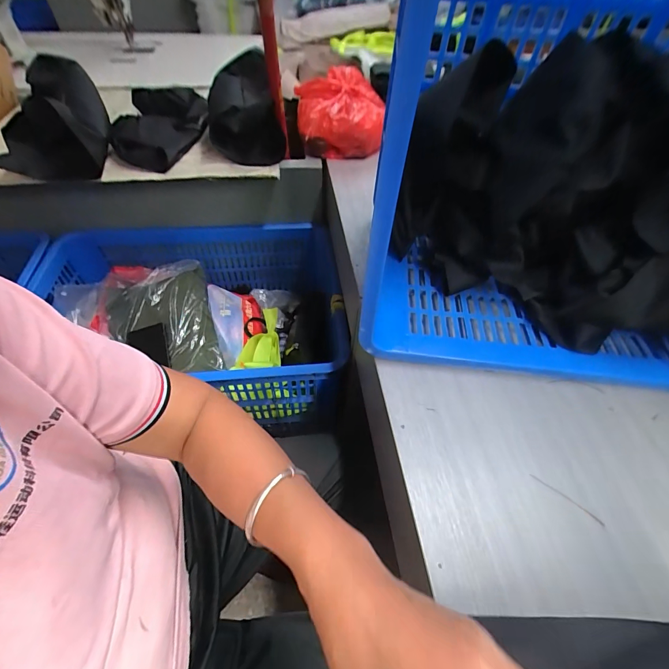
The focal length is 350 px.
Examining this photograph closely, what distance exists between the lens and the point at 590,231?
0.43m

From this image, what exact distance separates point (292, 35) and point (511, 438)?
1.38 metres

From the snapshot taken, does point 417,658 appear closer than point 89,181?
Yes

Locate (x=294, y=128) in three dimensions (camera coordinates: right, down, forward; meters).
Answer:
(-0.087, -0.448, 0.766)

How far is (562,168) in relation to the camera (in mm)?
378

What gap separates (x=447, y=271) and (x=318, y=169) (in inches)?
15.16

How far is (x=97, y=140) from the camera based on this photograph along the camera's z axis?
0.60 metres

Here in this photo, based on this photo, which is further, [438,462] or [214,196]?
[214,196]

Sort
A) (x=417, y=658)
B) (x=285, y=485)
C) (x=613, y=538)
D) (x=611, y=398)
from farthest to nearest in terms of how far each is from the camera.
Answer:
(x=611, y=398), (x=613, y=538), (x=285, y=485), (x=417, y=658)

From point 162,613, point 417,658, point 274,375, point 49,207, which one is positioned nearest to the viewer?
point 417,658

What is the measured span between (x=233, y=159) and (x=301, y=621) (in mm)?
769

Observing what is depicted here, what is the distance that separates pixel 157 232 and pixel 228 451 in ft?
2.19

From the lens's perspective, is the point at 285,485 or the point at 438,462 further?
the point at 438,462

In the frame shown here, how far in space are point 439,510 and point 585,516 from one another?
0.14m

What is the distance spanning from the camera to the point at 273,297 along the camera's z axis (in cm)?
94.5

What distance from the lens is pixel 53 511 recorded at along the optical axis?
20.5 cm

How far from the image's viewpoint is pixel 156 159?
676 mm

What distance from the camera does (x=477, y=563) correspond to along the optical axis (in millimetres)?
313

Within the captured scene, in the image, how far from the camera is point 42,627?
0.665ft

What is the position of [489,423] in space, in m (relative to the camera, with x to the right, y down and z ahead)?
(0.172, 0.098, 0.390)

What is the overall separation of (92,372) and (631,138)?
55.6cm

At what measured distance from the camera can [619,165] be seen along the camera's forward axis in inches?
15.53

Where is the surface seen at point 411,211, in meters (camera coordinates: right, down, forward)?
(0.101, -0.162, 0.462)
